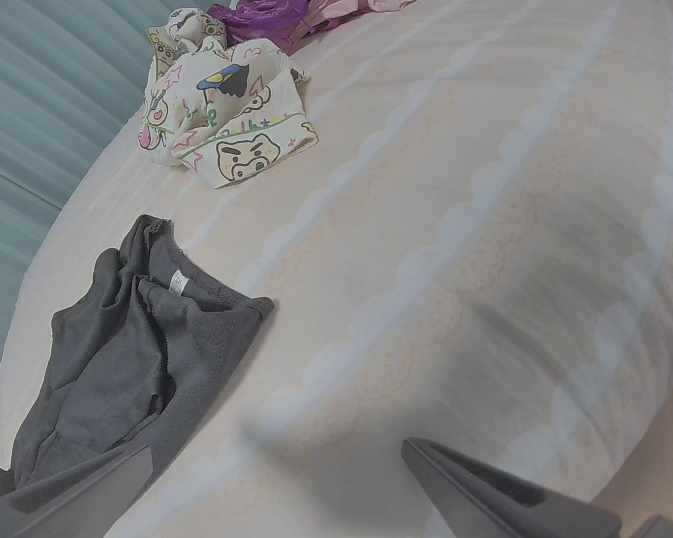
Range to the spot at pixel 386,85, in millimeters? 197
I need to know: is the spot at pixel 331,488 nearer the camera than the spot at pixel 461,282 is? (Y/N) Y
Which lies at a shorter distance from the camera: the spot at pixel 175,439 or the spot at pixel 290,206? spot at pixel 175,439
How far is the spot at pixel 323,301 from where the picture was taken, in millimeters? 129
how far away is the spot at pixel 205,113 from the camera in this shot
Answer in millimeters. 198
How far is the spot at pixel 331,488 located from the spot at pixel 290,206, in millimeters? 152
